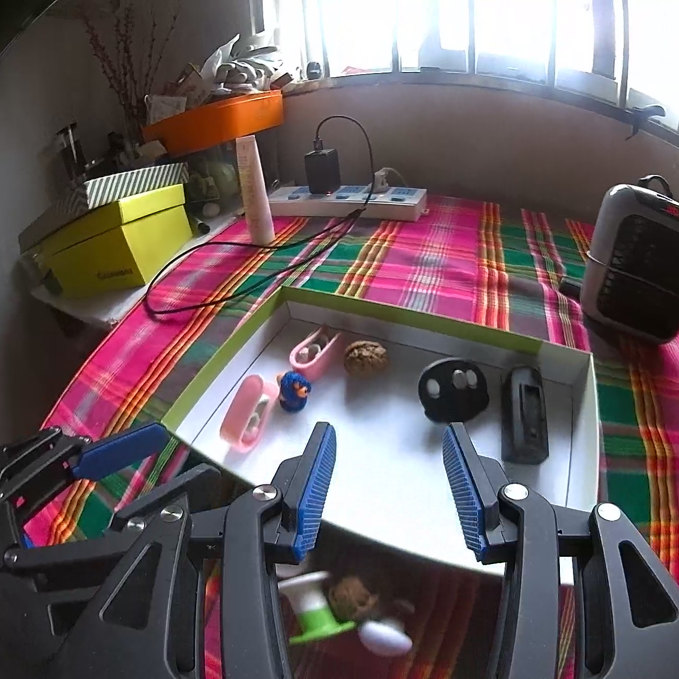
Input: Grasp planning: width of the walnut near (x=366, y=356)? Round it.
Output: 3 cm
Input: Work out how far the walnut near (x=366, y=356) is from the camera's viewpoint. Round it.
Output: 20 cm
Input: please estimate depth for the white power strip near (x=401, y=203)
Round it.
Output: 39 cm
